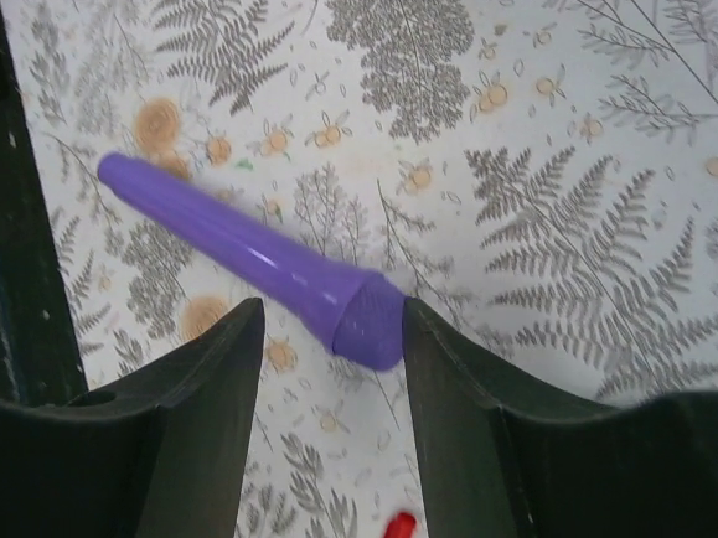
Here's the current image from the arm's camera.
Horizontally in the image, which side of the red marker @ column 404, row 518 is the gripper on? Answer: left
Quick one: in the image, is the red marker @ column 404, row 518 down or up from the purple tube @ column 346, row 303? Answer: down
